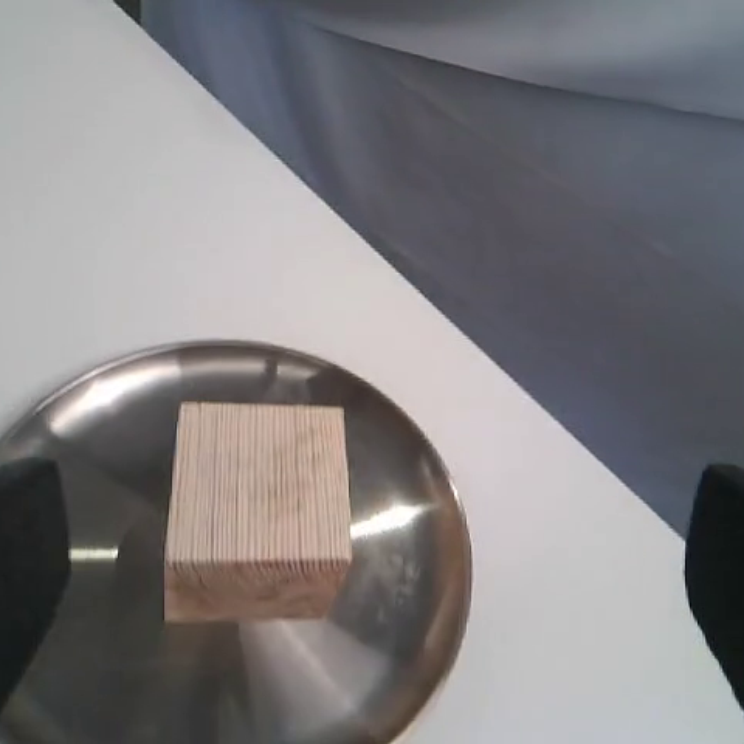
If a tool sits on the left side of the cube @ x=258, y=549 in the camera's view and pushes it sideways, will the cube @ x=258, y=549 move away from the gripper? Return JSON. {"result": "no"}
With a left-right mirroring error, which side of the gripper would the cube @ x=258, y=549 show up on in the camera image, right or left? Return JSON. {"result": "right"}
